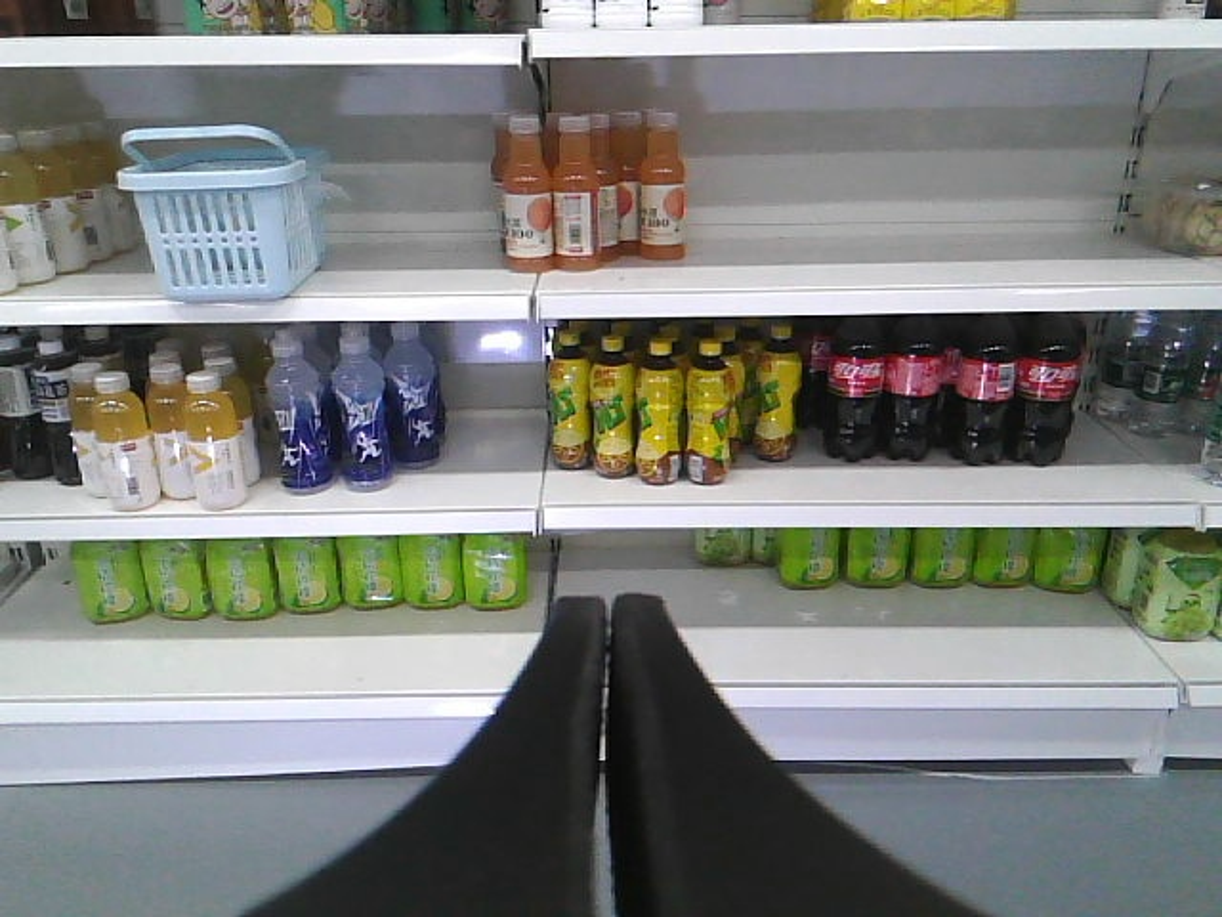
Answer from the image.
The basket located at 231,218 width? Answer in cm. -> Approx. 21.9 centimeters
